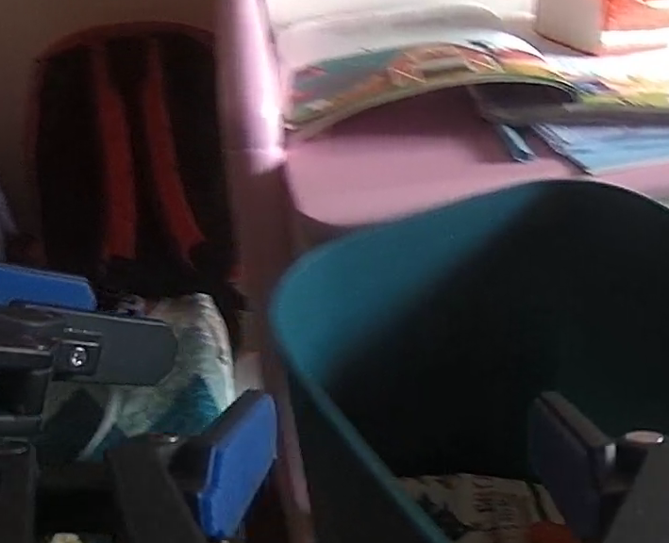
pixel (86, 197) camera depth - 0.85 m.
nearest pick (pixel (147, 271), pixel (204, 414)) - Pixel (204, 414).
pixel (168, 272) camera distance - 0.89 m.
depth to pixel (329, 452) - 0.25 m.
camera-nearest of pixel (430, 41) and pixel (565, 274) - Pixel (565, 274).
